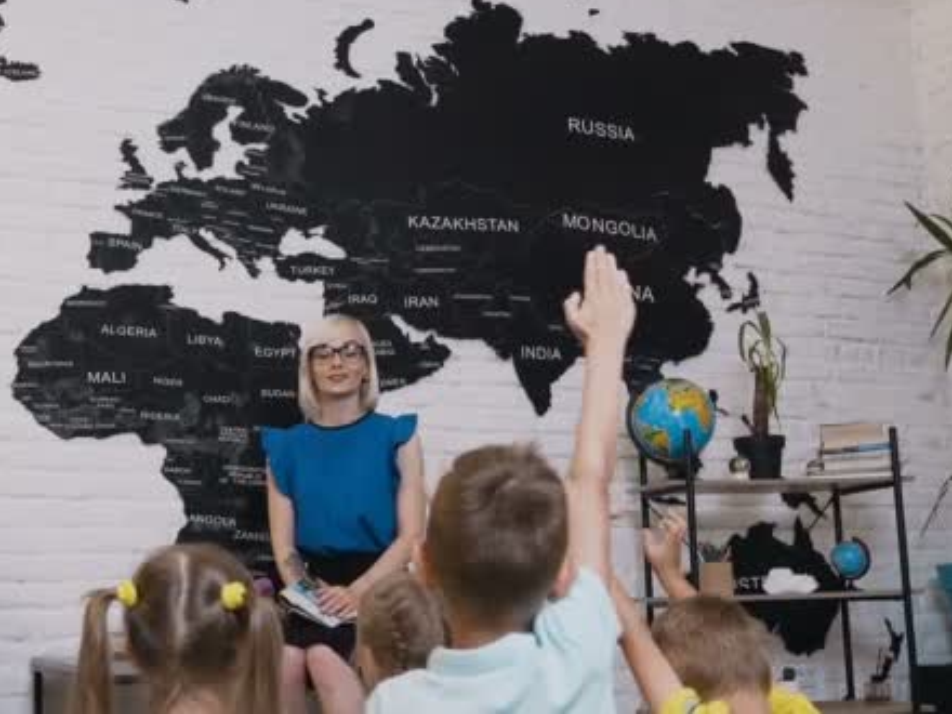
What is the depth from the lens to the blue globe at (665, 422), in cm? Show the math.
Opposite edges: (626, 422), (715, 422)
Actual span parallel to the image plane ~ 27.9 cm
Span in the image = 715 - 626 = 89 px
Focal length ~ 1440 px
Distance = focal length * actual span / span in the image = 1440 * 27.9 / 89 = 451.4 cm
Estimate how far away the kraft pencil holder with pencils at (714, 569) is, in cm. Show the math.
Opposite edges: (716, 544), (716, 594)
Actual span parallel to the image plane ~ 15.5 cm
Span in the image = 594 - 544 = 50 px
Distance = focal length * actual span / span in the image = 1440 * 15.5 / 50 = 446.4 cm
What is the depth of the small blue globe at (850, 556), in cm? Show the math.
Opposite edges: (852, 537), (852, 581)
Actual span parallel to the image plane ~ 14.2 cm
Span in the image = 581 - 537 = 44 px
Distance = focal length * actual span / span in the image = 1440 * 14.2 / 44 = 464.7 cm
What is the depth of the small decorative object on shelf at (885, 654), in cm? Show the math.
Opposite edges: (889, 618), (872, 701)
Actual span parallel to the image plane ~ 28.5 cm
Span in the image = sqrt((889 - 872)**2 + (701 - 618)**2) = 85 px
Distance = focal length * actual span / span in the image = 1440 * 28.5 / 85 = 482.8 cm
